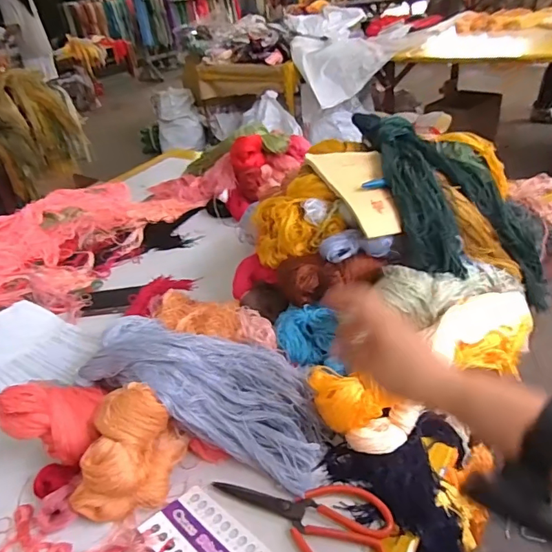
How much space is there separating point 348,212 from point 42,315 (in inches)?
23.08

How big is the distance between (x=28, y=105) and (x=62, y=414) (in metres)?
1.930

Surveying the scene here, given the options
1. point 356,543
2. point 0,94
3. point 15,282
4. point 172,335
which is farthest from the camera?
point 0,94

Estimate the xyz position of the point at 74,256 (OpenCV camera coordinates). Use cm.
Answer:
(-43.1, -4.0, 100.1)

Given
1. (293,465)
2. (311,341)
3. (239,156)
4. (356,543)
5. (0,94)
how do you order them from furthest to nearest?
(0,94) → (239,156) → (311,341) → (293,465) → (356,543)

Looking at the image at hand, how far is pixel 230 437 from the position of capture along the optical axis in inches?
21.50

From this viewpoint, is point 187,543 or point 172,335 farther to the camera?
point 172,335

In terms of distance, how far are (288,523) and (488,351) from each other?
0.343 meters

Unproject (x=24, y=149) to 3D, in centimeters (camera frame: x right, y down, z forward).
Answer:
(-108.5, -54.0, 204.6)

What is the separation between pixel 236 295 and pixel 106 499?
1.322 ft

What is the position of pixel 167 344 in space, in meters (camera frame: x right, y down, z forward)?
(-0.136, 0.086, 0.581)

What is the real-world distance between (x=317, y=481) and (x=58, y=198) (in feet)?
3.036

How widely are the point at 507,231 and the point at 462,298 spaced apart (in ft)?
0.551

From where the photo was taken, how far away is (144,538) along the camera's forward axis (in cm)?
48.6

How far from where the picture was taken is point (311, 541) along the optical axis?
1.571 ft

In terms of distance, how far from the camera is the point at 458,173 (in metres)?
0.757

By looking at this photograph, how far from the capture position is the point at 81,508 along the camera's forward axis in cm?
51.0

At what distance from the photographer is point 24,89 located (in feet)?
6.706

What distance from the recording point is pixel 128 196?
1.354m

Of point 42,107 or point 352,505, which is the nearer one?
point 352,505

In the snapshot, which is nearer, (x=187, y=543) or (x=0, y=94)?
(x=187, y=543)

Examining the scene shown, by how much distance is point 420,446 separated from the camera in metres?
0.561

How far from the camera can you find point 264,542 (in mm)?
488
